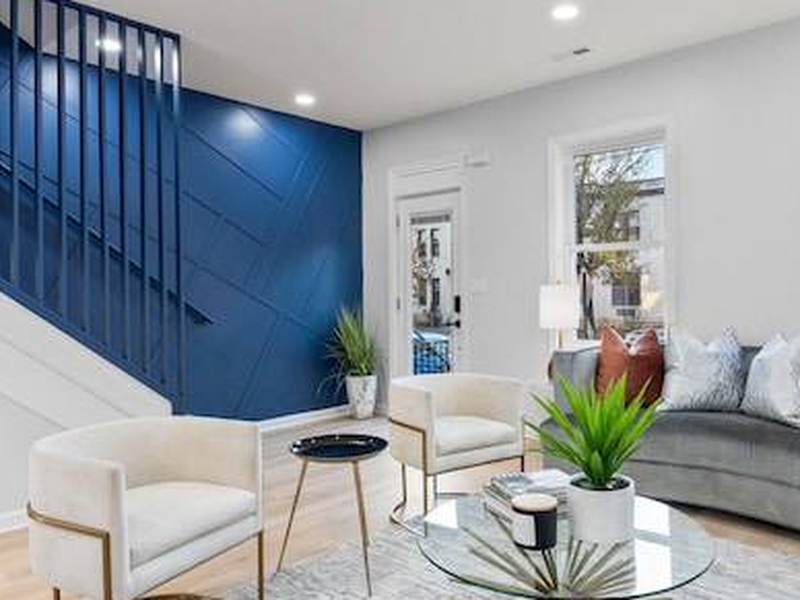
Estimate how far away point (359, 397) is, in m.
5.746
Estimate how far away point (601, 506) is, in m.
1.895
